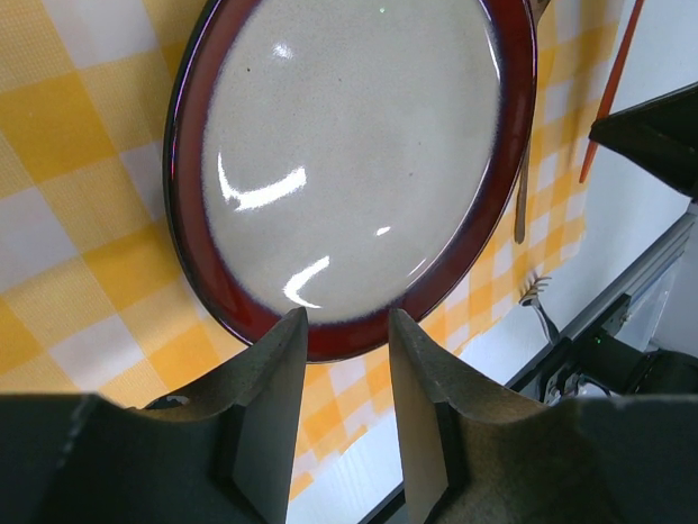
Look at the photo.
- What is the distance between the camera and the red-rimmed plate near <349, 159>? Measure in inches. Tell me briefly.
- About 7.7 in from the camera.
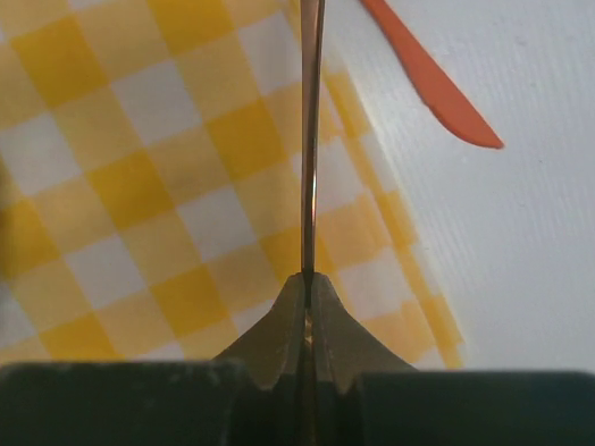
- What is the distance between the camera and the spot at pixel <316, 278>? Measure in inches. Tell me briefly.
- About 5.5 in from the camera.
